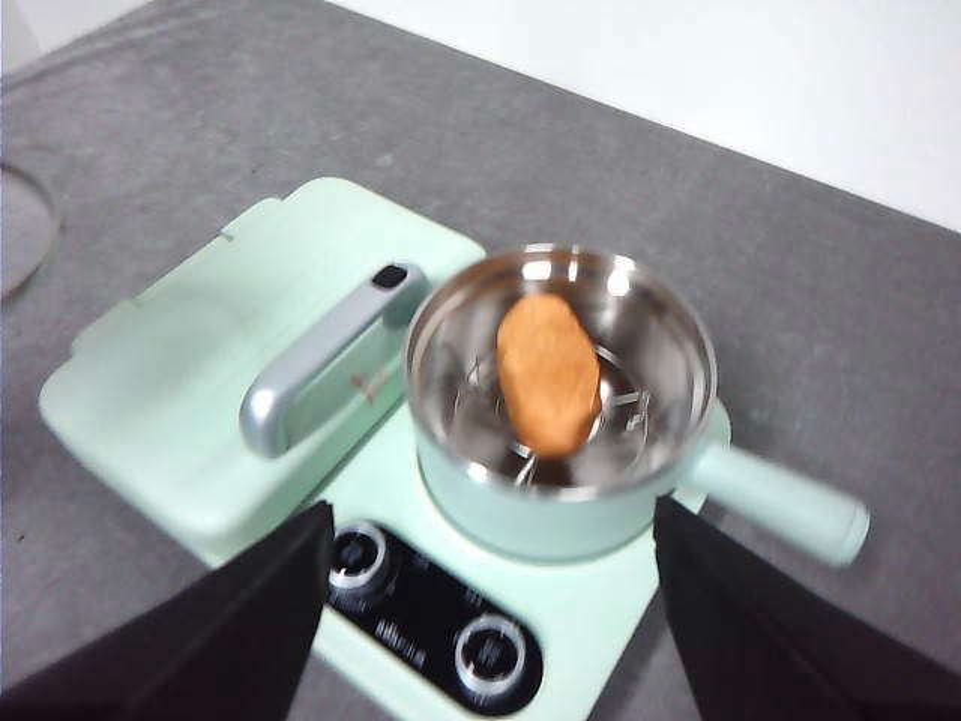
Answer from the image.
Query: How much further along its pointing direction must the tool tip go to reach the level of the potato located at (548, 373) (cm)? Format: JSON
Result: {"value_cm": 20.8}
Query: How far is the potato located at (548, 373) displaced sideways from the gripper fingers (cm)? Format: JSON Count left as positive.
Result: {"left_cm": -2.8}
